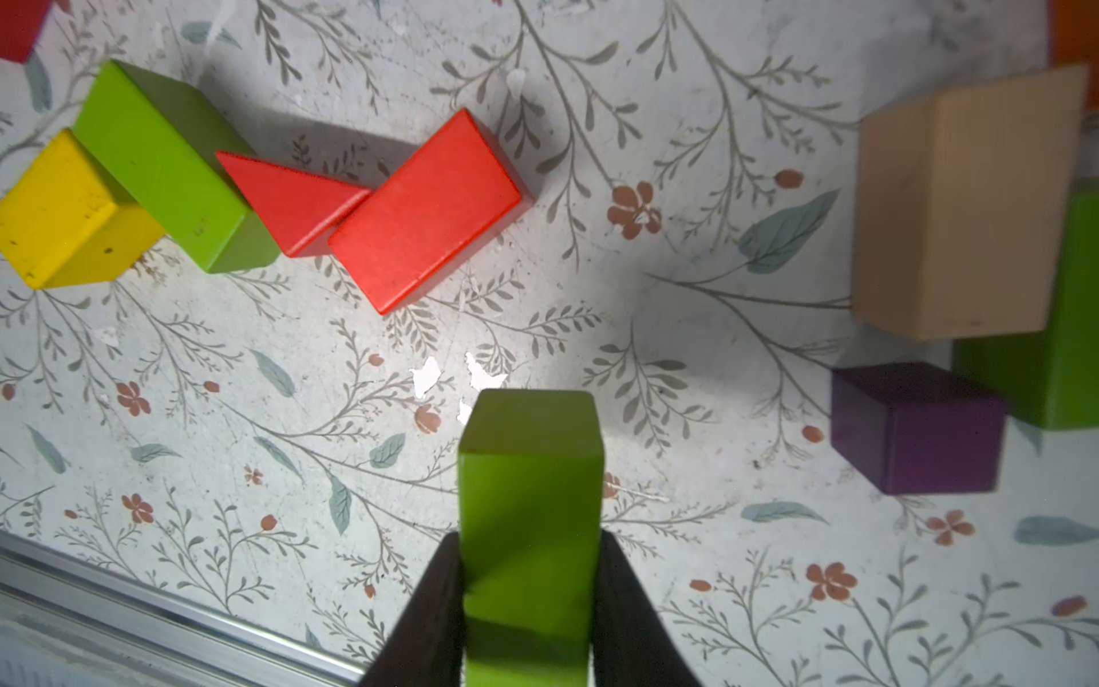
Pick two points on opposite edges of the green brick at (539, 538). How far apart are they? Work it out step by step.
True size ≈ 2.8 cm
Endpoints: (459, 538), (600, 538)
Apparent size = 600 − 459 = 141 px
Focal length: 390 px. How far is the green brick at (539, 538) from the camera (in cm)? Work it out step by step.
Depth = focal length × true size / apparent size = 390 × 2.8 / 141 = 7.7 cm
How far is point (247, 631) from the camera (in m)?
0.22
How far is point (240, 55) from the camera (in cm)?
14.3
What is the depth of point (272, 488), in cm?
19.2
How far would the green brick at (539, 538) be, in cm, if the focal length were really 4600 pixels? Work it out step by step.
Depth = focal length × true size / apparent size = 4600 × 2.8 / 141 = 91.3 cm
